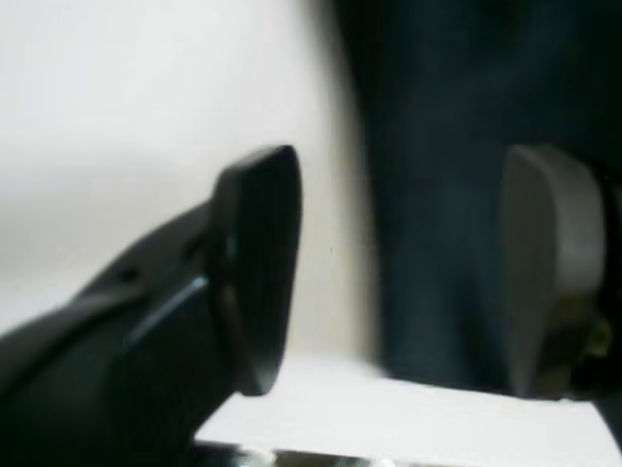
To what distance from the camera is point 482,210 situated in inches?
6.31

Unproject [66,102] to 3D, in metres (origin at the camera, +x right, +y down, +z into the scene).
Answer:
(-0.086, -0.047, 0.227)

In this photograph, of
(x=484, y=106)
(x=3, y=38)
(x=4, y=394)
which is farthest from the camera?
(x=3, y=38)

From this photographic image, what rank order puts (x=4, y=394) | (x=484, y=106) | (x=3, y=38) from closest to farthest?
1. (x=4, y=394)
2. (x=484, y=106)
3. (x=3, y=38)

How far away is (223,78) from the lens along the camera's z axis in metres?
0.193

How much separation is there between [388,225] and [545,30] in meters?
0.071

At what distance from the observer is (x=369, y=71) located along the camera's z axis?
0.170 metres

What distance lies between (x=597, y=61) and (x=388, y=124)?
0.061 m

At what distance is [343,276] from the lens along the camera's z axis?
18.5 cm

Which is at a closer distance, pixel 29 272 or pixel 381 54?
pixel 381 54

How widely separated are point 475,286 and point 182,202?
10.5 cm

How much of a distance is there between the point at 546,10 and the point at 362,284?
0.095 metres

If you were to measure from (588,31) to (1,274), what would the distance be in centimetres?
23.8

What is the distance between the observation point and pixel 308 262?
0.623 feet

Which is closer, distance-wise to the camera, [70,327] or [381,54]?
[70,327]

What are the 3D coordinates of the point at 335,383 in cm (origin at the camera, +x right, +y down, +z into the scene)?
(0.9, 4.9, 19.2)

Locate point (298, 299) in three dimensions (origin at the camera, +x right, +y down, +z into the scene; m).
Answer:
(-0.003, 0.021, 0.194)

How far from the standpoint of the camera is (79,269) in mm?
238

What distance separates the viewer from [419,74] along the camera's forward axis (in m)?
0.164

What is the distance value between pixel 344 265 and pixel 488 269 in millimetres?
46

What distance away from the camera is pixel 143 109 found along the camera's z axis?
0.211 m

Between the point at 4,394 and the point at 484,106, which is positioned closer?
the point at 4,394

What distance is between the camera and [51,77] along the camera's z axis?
8.99 inches
